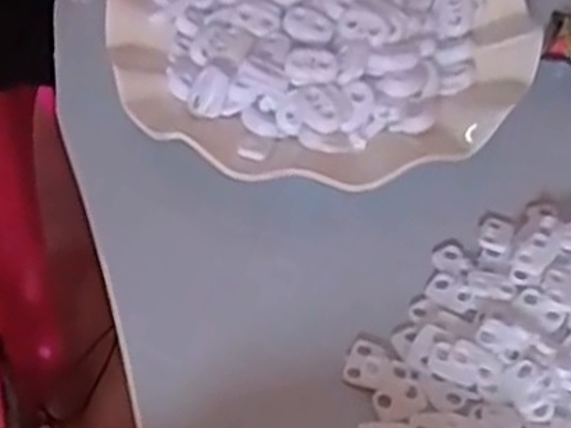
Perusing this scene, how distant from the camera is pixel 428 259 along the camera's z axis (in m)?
0.370

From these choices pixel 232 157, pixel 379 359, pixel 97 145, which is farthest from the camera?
pixel 97 145

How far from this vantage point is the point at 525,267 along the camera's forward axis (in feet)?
1.186

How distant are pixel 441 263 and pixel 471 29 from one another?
12.0cm

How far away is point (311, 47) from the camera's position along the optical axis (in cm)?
41.2

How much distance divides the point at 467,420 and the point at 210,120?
0.162 m

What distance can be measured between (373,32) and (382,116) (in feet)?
0.126

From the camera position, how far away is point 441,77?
42.0 centimetres

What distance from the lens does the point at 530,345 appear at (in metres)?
0.335

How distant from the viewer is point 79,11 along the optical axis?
477 millimetres

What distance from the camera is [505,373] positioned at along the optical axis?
32.9 centimetres

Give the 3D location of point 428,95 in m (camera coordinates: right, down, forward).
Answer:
(0.060, -0.049, 0.416)

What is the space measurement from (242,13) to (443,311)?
0.539 feet

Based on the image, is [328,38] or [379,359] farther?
[328,38]

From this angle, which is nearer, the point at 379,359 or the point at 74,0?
the point at 379,359

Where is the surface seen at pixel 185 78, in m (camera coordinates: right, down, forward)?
(-0.042, -0.056, 0.410)

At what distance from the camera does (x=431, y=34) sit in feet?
1.412

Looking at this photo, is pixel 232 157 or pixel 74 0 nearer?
pixel 232 157

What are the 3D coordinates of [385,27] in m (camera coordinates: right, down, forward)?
(0.041, -0.077, 0.414)

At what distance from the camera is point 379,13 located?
421 mm

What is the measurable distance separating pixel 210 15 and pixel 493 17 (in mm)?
126

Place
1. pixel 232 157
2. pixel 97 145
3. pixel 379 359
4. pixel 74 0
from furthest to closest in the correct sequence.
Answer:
pixel 74 0, pixel 97 145, pixel 232 157, pixel 379 359
